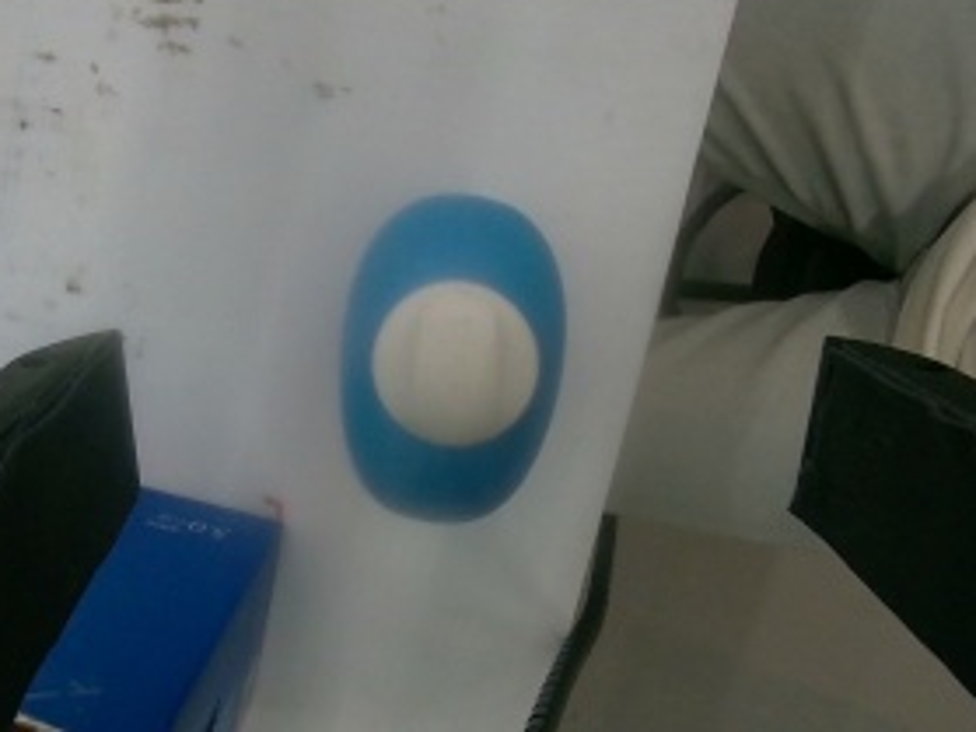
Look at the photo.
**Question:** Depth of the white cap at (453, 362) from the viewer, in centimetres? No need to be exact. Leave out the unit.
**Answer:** 15

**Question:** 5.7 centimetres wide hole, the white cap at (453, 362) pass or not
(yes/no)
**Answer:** Yes.

